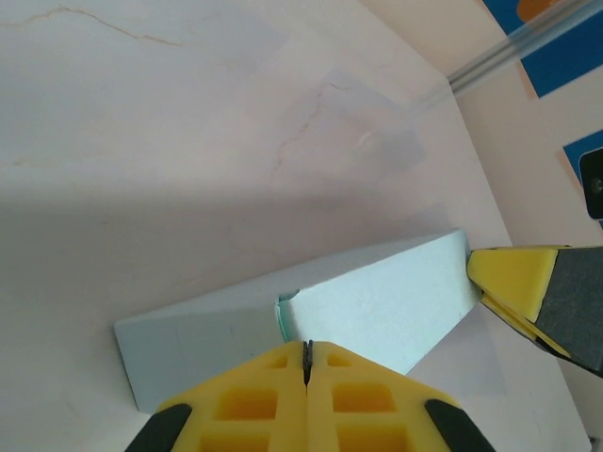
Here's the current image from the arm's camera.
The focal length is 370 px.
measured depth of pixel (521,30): 0.73 metres
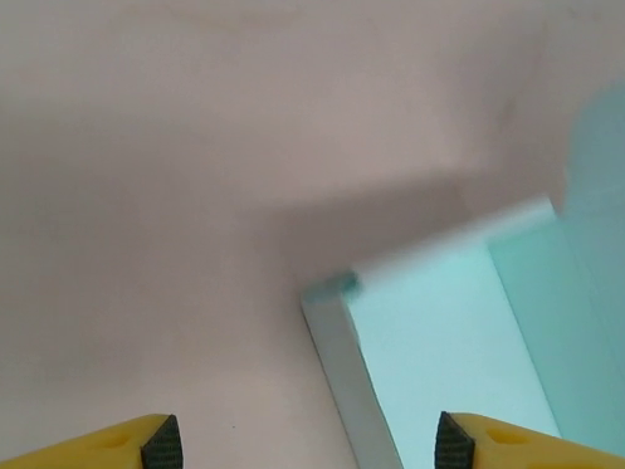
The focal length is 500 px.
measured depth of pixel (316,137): 0.21 metres
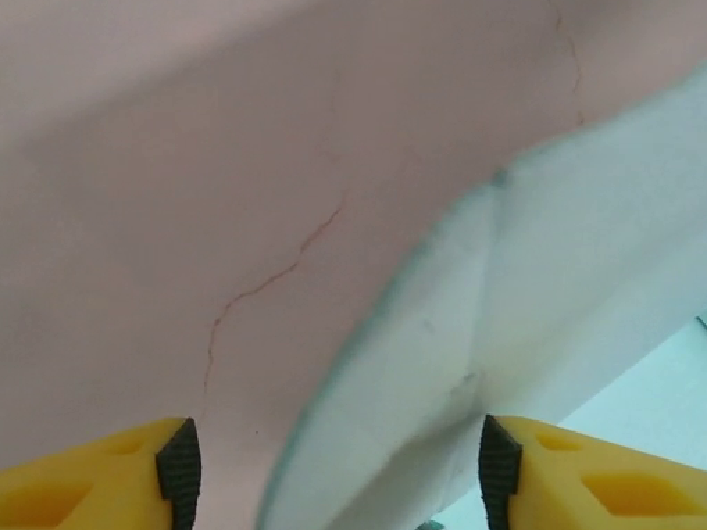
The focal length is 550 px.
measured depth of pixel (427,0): 0.27 metres
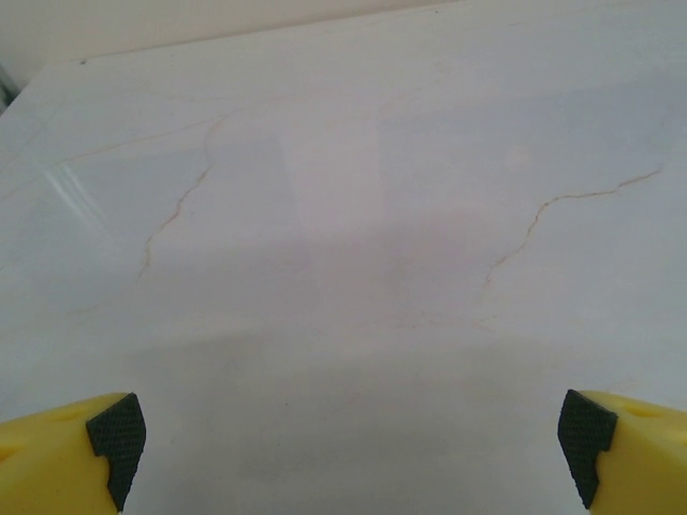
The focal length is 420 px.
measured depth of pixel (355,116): 0.30 metres
